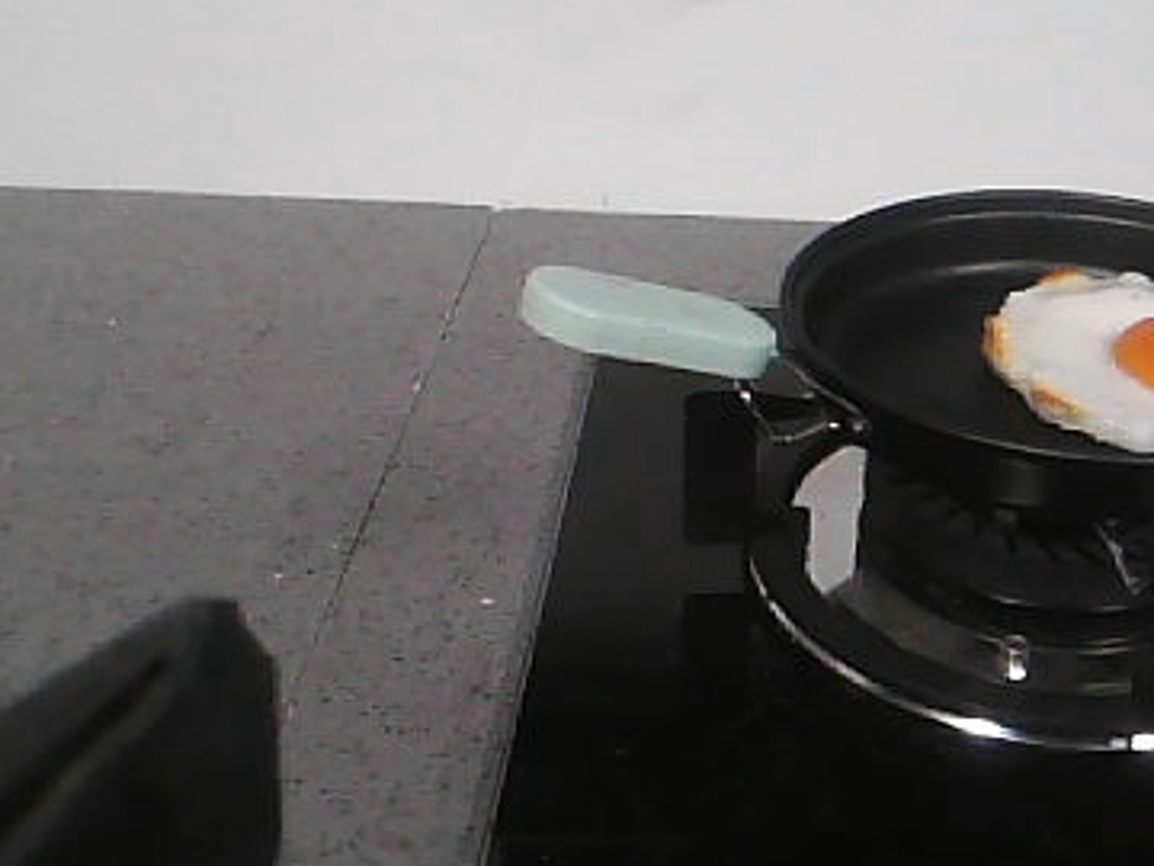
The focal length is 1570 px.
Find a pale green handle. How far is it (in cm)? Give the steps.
Position in the image: (585, 309)
Opposite edges: (524, 298), (772, 348)
Size in pixels = sqrt((772 - 524)**2 + (348 - 298)**2) = 253 px
Physical size ~ 6.2 cm
Distance = focal length * physical size / size in pixels = 1570 * 6.2 / 253 = 38.5 cm
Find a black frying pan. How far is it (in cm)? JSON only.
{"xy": [892, 293], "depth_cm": 49.2}
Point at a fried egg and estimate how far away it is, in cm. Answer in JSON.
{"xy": [1133, 364], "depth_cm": 43.1}
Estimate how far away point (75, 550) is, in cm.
46.7
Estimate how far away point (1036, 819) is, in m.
0.383
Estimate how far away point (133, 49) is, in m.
0.675
